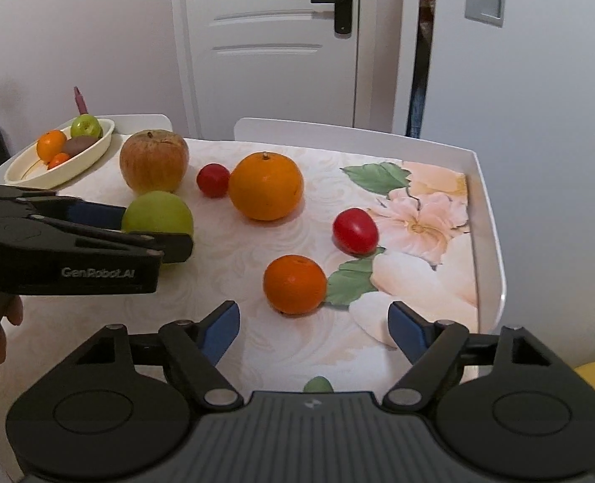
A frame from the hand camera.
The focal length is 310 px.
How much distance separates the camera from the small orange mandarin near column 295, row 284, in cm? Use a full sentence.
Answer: Along the camera's viewing axis, the small orange mandarin near column 295, row 284 is 17.0 cm out.
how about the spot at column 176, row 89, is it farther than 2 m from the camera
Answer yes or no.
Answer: No.
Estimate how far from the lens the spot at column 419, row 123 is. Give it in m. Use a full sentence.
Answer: The spot at column 419, row 123 lies at roughly 0.346 m from the camera.
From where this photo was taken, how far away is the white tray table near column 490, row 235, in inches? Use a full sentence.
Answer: Measured from the camera, the white tray table near column 490, row 235 is 7.1 in away.
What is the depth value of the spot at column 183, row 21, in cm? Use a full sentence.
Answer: From the lens, the spot at column 183, row 21 is about 106.6 cm away.
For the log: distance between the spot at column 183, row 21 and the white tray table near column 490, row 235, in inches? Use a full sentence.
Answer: From the spot at column 183, row 21 to the white tray table near column 490, row 235 it is 57.4 in.
